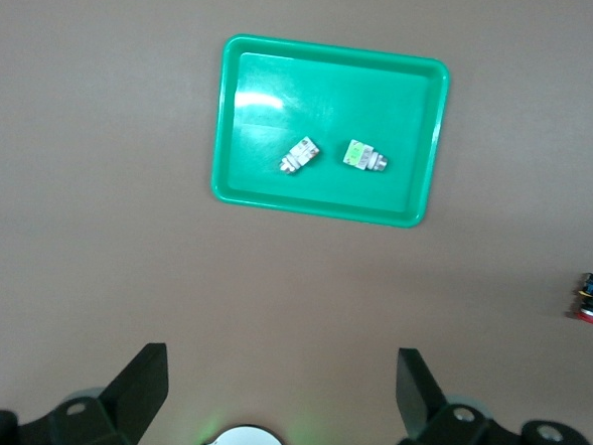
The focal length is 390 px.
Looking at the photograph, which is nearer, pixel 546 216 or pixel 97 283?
pixel 546 216

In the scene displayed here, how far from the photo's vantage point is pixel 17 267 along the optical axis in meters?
0.689

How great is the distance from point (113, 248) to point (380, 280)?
0.457 metres

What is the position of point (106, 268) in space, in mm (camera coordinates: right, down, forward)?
(-328, 79, 680)

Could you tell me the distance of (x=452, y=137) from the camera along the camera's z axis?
1.976 ft

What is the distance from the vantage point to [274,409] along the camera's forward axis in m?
0.714

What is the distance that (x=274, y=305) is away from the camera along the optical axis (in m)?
0.674

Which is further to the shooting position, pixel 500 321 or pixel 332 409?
pixel 332 409

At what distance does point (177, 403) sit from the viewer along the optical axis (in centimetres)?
72.4

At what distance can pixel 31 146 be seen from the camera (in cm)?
64.6

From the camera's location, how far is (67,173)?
0.651m

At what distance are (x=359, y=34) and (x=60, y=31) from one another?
46.1 cm

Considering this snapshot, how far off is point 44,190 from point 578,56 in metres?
0.871

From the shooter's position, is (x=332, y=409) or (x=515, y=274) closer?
(x=515, y=274)

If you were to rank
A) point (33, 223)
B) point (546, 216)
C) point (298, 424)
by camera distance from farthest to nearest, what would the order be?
point (298, 424) > point (33, 223) > point (546, 216)

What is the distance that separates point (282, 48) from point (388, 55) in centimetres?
15.6

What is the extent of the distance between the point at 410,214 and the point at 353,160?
127 millimetres

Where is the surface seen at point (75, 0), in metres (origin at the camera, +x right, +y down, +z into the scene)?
(-0.337, -0.338, 0.599)

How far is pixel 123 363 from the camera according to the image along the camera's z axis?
0.714 metres

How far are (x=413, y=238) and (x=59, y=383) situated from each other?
693mm

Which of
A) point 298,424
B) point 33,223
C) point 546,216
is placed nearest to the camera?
point 546,216

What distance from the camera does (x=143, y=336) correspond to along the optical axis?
0.700 m

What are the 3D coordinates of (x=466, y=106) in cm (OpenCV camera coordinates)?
(26.3, -18.0, 59.2)
